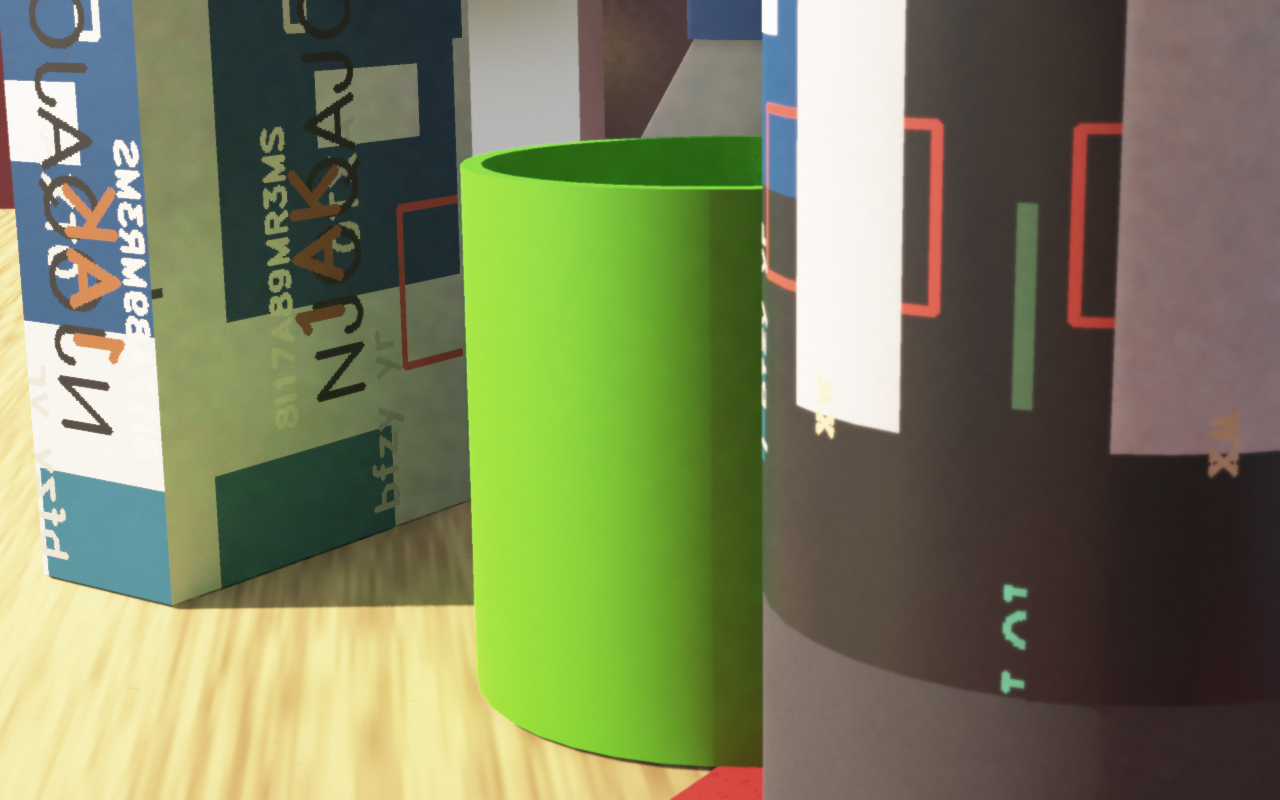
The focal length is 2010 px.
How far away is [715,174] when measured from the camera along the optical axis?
0.34 m

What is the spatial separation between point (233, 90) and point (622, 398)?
121mm

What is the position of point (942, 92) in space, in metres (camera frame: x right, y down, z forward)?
(0.029, -0.029, 0.191)

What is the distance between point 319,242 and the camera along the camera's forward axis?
0.38 meters

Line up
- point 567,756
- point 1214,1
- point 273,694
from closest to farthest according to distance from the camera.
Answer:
point 1214,1 → point 567,756 → point 273,694

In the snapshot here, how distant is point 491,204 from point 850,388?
9.6cm

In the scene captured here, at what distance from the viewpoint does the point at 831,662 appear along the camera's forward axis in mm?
214

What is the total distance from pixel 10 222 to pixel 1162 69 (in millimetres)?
794

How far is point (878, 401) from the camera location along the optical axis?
20.3cm

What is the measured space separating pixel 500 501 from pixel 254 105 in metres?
0.11

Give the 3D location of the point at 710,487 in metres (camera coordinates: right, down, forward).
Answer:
(0.010, 0.012, 0.276)

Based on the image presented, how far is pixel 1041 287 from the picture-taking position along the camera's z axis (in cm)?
19.0

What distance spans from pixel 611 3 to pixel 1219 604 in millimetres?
1385

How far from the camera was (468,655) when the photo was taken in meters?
0.33

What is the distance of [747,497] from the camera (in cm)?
27.6

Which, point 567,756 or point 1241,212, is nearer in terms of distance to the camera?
point 1241,212

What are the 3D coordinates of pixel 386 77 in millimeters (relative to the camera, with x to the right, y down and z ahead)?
(-49, -63, 391)

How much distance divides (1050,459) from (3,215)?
81.4 centimetres

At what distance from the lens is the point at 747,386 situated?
27.3 centimetres

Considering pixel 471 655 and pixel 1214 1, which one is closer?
pixel 1214 1

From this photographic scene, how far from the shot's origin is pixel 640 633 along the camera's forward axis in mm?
283

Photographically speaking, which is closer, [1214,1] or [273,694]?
[1214,1]

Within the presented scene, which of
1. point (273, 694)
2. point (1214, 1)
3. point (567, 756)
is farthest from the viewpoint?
point (273, 694)
